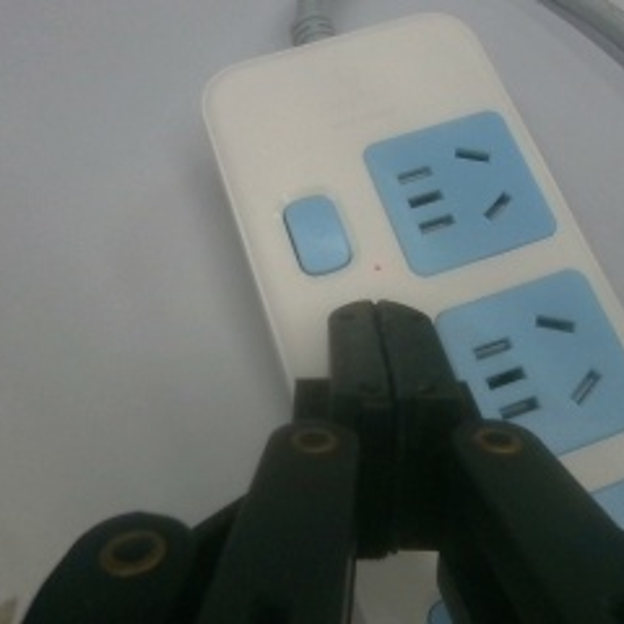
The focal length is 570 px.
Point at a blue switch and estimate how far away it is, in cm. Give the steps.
Position in the image: (315, 235)
Endpoints: (294, 244), (342, 225)
Apparent size = sqrt((342 - 294)^2 + (244 - 225)^2) = 52 px
Physical size: about 1.1 cm
Depth = focal length * physical size / apparent size = 570 * 1.1 / 52 = 12.1 cm
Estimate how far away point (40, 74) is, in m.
0.17
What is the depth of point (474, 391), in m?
0.11
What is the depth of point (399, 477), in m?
0.08
